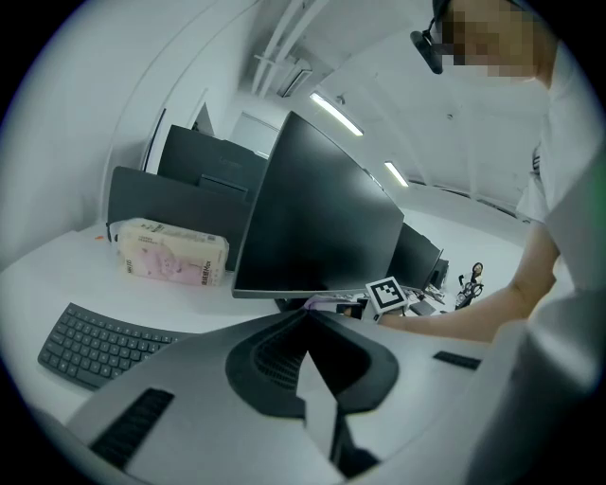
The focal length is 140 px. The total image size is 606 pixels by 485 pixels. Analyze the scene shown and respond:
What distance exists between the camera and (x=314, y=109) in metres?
2.475

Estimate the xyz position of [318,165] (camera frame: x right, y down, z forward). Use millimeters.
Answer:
(22, -141, 248)

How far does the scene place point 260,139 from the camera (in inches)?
90.07

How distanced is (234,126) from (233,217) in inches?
107.31

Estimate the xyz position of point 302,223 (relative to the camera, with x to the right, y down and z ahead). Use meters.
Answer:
(-0.007, -0.032, 0.258)

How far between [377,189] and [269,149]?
2769mm

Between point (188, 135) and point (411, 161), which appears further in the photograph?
point (411, 161)

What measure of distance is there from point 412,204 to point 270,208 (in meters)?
5.560

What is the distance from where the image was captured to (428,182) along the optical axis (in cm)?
371.5

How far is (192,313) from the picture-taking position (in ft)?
0.828

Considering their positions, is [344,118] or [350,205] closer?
[350,205]

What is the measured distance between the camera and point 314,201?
0.262 meters

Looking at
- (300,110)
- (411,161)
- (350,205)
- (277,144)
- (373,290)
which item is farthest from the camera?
(411,161)

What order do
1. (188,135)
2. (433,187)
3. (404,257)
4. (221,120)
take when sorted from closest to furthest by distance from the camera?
(188,135) < (404,257) < (221,120) < (433,187)

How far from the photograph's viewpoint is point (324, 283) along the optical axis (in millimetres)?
330

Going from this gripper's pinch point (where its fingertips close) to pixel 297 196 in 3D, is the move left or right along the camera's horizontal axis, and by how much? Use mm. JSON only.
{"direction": "left", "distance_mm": 23}

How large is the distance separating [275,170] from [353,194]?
0.642 feet

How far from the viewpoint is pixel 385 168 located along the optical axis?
394.7 cm

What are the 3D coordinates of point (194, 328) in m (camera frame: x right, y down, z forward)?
(-0.231, 0.180, 0.222)

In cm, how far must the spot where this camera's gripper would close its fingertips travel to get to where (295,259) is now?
16.2

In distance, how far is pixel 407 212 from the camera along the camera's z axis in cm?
427.6

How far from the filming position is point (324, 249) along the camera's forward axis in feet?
0.999

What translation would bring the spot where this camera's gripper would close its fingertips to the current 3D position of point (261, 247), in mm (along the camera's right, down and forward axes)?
(-80, -42, 114)

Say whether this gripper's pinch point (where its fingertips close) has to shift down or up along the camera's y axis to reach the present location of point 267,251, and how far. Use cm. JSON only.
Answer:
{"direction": "up", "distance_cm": 3.6}

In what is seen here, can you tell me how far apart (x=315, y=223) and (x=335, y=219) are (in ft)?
0.177

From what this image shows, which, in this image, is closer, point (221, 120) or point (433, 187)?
point (221, 120)

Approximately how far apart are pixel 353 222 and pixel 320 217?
4.23 inches
